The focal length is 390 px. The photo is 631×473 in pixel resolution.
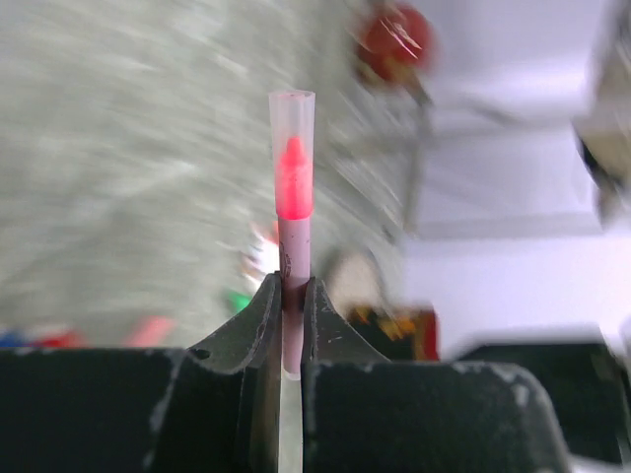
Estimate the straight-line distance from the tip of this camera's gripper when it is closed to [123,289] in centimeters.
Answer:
14.5

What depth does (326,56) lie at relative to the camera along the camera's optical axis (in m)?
0.503

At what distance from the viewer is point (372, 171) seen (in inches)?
25.72

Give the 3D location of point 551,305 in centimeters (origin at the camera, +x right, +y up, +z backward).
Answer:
(46.8, -13.2, -75.3)

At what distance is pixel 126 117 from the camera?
0.793 feet

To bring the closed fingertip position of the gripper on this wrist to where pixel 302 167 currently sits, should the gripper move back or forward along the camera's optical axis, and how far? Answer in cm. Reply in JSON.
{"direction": "back", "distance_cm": 3.2}

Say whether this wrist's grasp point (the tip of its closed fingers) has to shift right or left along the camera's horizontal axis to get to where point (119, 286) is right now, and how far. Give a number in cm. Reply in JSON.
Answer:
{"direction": "left", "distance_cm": 11.4}

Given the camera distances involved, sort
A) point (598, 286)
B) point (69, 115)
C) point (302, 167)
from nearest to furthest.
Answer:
point (302, 167)
point (69, 115)
point (598, 286)

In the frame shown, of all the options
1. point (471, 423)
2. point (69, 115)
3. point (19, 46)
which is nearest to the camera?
point (471, 423)

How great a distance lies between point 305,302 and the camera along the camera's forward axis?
0.373ft

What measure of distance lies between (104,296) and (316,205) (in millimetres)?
289

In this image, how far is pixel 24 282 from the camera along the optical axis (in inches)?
7.48

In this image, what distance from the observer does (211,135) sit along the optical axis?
0.311m

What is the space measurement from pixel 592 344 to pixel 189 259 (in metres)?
0.292

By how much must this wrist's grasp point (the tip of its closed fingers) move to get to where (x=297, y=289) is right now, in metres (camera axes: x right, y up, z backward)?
(0.000, 0.001, 0.020)

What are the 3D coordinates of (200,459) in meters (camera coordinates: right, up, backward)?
(-0.012, -0.023, -0.040)

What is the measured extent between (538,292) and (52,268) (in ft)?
2.691

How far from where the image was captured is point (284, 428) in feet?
0.188

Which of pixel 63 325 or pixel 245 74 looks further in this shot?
pixel 245 74

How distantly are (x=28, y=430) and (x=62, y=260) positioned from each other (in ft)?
0.686

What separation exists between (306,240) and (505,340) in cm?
26.5

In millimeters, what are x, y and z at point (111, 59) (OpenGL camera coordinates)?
(-123, 110, -233)

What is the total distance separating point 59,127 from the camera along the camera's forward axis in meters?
0.205

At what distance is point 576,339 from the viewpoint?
0.895ft

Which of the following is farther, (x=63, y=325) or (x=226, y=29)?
(x=226, y=29)

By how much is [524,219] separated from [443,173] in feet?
0.657

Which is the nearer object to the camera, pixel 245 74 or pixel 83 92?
pixel 83 92
